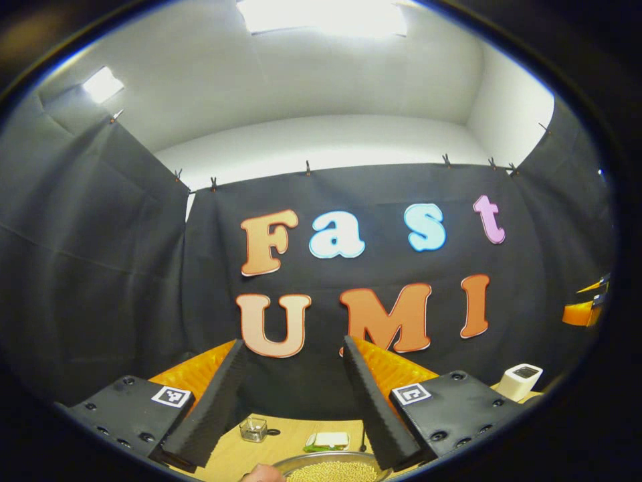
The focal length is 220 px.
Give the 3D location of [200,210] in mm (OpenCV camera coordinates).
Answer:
(-447, -133, 700)

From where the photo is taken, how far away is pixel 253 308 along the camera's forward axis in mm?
618

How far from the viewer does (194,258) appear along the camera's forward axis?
2.185 feet

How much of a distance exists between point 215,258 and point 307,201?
1.303 feet

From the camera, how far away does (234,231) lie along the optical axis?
2.301 ft

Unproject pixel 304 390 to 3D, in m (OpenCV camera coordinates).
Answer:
(-0.028, 0.529, 0.514)

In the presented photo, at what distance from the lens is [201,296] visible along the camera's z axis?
2.122ft

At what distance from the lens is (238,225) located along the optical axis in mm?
705

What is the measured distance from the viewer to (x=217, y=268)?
2.217 ft

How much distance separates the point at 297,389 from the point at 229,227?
67.1cm

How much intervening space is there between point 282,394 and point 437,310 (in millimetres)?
558

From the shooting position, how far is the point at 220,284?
0.666 meters

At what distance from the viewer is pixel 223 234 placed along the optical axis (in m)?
0.699

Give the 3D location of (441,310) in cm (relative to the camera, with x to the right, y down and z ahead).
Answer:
(36.8, 23.0, 53.7)

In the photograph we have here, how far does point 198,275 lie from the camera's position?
658 mm
